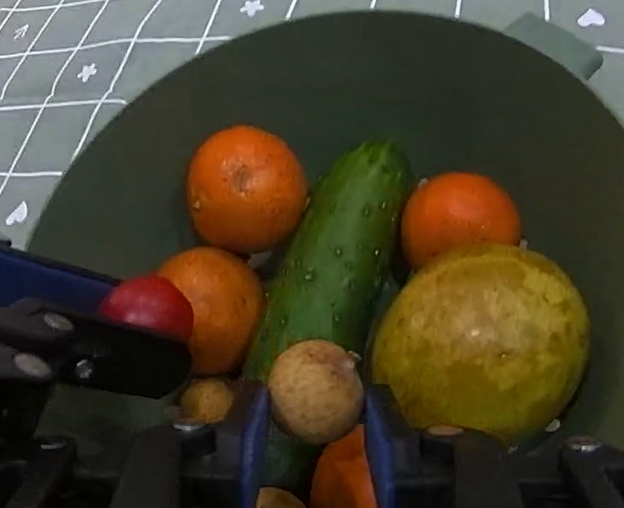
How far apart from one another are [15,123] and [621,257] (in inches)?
13.18

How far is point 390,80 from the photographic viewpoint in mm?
223

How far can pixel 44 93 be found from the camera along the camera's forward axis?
36.1cm

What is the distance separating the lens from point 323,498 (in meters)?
0.18

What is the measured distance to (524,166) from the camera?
8.21 inches

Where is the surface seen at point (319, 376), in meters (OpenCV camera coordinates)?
(0.002, 0.027, 0.143)

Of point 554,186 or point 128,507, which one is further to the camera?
point 554,186

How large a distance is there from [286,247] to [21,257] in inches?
3.84

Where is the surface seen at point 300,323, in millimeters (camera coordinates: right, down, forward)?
(-4, 22, 204)

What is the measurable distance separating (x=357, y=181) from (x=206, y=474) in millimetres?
147

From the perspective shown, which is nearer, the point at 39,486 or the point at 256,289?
the point at 39,486

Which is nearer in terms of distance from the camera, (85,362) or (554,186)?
(85,362)

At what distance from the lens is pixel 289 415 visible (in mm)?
142

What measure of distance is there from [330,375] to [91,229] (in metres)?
0.11

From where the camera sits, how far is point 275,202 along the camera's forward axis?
21.7 cm

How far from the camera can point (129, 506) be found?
7.3 cm

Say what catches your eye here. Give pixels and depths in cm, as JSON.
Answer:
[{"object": "small tan fruit", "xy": [315, 390], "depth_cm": 14.2}, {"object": "green bowl", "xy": [500, 81], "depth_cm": 20.1}, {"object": "large yellow-green fruit", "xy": [482, 342], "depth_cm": 16.4}, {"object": "small red fruit", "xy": [147, 305], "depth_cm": 17.0}, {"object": "cucumber", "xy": [341, 251], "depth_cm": 21.3}]

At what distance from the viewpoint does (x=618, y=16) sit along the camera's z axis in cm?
28.8
